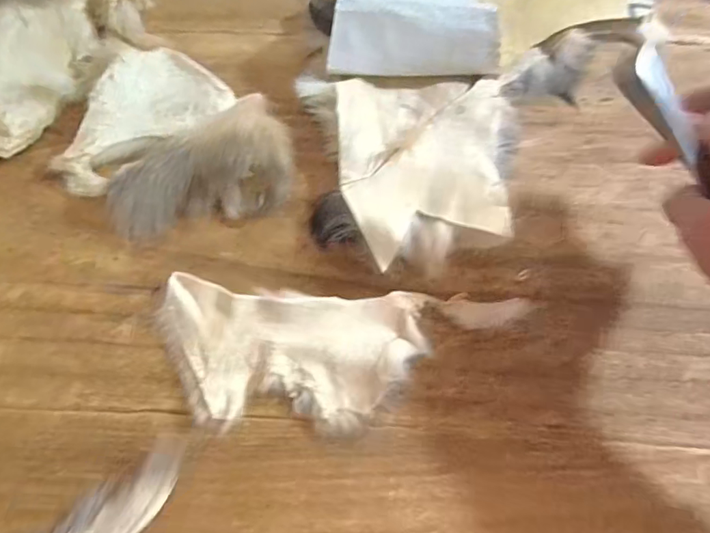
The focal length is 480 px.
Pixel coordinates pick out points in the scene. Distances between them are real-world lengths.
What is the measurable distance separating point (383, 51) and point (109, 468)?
329 mm

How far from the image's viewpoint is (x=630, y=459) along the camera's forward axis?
29.9 centimetres

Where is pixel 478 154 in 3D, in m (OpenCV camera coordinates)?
(0.087, -0.080, 0.340)

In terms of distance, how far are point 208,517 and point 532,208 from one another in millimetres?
292

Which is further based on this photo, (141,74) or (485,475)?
(141,74)

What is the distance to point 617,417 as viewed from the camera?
305mm

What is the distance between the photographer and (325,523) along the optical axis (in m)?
0.285

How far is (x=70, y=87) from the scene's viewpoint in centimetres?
37.2

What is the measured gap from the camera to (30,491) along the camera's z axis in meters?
0.285

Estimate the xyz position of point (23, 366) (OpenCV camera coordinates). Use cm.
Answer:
(-21.5, 6.5, 31.1)

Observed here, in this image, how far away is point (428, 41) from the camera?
1.117 ft

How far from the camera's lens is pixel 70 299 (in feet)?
1.062

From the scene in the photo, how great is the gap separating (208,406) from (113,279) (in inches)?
4.49

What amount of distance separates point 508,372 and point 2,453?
1.045ft

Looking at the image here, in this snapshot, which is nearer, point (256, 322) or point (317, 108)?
point (256, 322)

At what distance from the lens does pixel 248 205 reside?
33.8 cm

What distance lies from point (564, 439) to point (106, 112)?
384 mm

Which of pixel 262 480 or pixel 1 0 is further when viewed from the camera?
pixel 1 0

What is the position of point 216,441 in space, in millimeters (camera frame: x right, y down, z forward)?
(-86, 108, 298)

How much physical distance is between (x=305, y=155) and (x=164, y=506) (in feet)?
0.812

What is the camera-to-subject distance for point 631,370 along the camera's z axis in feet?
1.023
